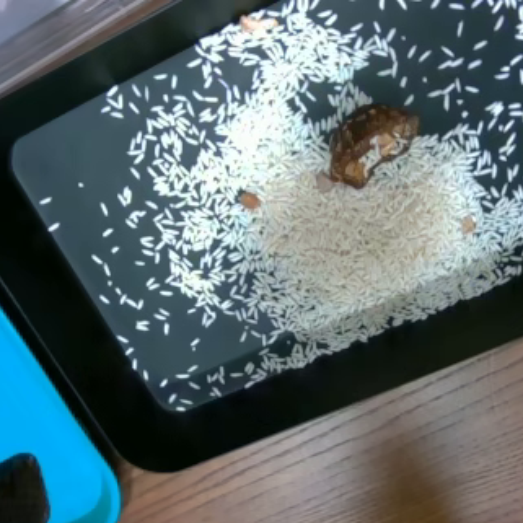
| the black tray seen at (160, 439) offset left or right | 0.07 m to the left. |
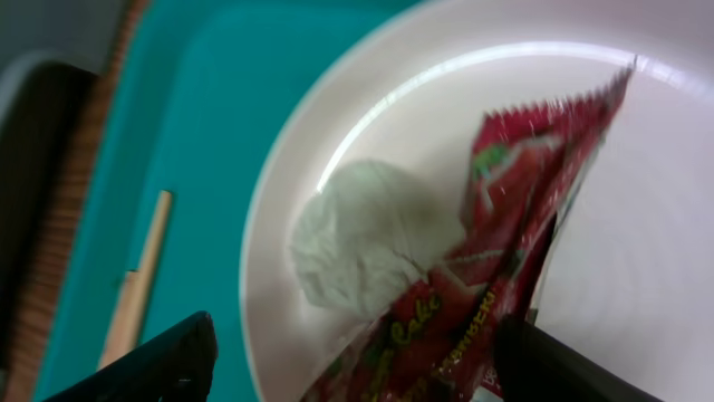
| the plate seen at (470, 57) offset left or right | 0.04 m to the right. |
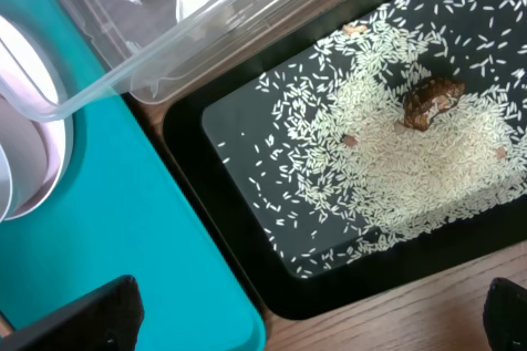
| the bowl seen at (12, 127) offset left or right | 0.23 m to the left. |
